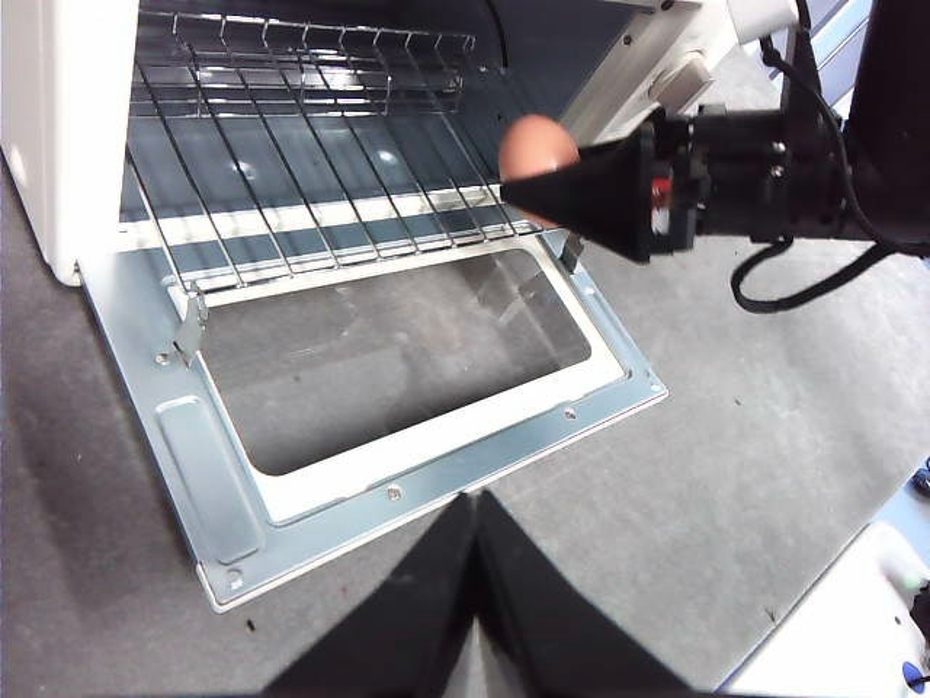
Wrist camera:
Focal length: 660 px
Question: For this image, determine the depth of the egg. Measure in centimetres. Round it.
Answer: The egg is at a depth of 34 centimeters.

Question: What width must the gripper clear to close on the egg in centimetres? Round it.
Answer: The true width of the egg is 4 centimeters.

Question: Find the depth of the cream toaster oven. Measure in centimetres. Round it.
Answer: The cream toaster oven has a depth from the camera of 38 centimeters.

